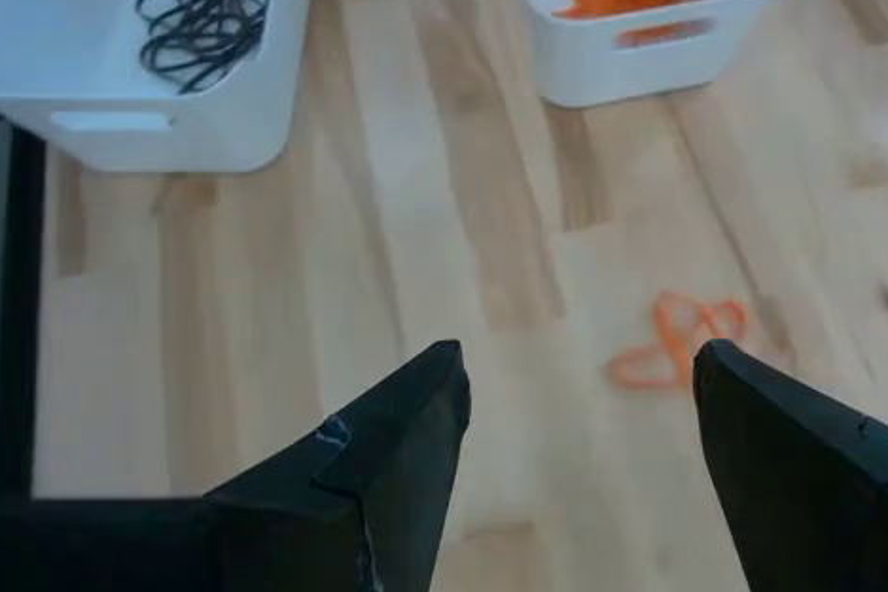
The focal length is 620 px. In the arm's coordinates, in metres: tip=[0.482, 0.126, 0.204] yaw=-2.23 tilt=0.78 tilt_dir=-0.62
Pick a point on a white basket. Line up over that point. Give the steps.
White basket: pixel (46, 53)
Spot straight below the gripper: (573, 482)
Error right in the picture ≈ -0.286 m
Error up in the picture ≈ 0.219 m
Picture right, in the arm's axes = (cos(yaw), sin(yaw)) = (cos(-2.23), sin(-2.23)) = (-0.612, -0.790)
Picture up, in the arm's axes = (-sin(yaw), cos(yaw)) = (0.790, -0.612)
Move = error right × picture right + error up × picture up = -0.286 × (-0.612, -0.790) + 0.219 × (0.790, -0.612) = (0.348, 0.092) m
Goal = tip + move = (0.482, 0.126) + (0.348, 0.092) = (0.830, 0.218) m
Length of the move = √(0.348² + 0.092²) = 0.360 m
Lined up to begin with (within 0.02 m)? 0.360 ≥ 0.02, so no
